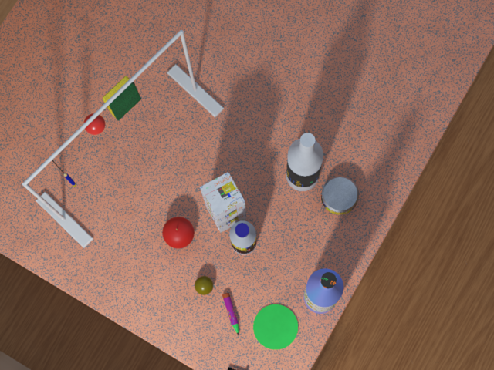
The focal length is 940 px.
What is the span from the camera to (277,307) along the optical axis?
2104 millimetres

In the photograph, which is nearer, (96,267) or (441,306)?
(96,267)

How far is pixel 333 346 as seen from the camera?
8.924 feet

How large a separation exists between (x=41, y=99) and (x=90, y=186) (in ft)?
0.820

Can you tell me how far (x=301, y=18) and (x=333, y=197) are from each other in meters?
0.458

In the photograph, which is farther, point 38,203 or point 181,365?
point 181,365

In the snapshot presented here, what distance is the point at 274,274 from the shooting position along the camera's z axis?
212.5cm

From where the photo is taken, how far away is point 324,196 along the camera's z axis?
2.128 meters

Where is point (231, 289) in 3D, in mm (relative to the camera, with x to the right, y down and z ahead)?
(-34, 236, 2120)

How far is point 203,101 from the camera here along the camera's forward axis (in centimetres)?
221.0

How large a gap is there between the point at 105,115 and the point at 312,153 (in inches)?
21.91

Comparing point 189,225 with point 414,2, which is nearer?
point 189,225

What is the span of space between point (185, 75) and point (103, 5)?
0.915 feet

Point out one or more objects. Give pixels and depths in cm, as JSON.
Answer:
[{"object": "bottle", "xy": [323, 290], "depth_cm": 187.8}, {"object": "box", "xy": [224, 201], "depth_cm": 195.7}]

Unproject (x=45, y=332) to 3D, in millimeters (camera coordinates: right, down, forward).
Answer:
(-589, 433, 2748)

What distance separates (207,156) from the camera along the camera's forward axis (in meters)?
2.192

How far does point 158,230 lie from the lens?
2.154 meters

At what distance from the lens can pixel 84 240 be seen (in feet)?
7.022
